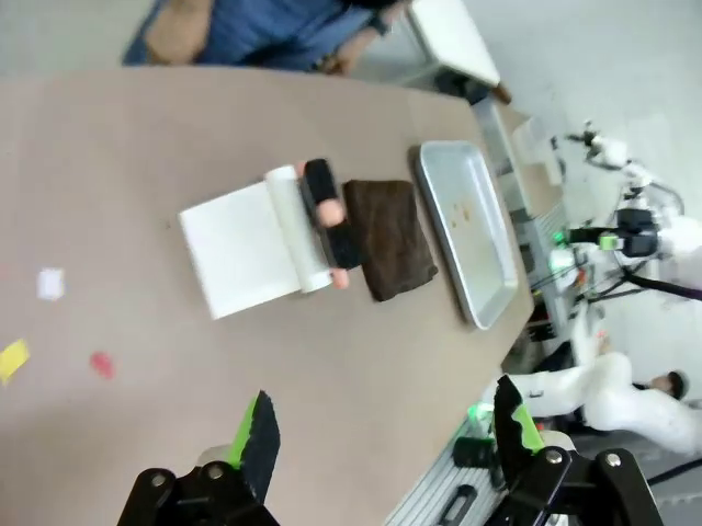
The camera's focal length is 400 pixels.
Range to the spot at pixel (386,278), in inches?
~20.7 inches
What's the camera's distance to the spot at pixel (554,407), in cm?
~83.9 centimeters
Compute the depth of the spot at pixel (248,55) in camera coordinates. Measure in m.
~0.547 meters
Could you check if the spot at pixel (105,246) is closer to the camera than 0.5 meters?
yes
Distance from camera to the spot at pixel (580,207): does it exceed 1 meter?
yes
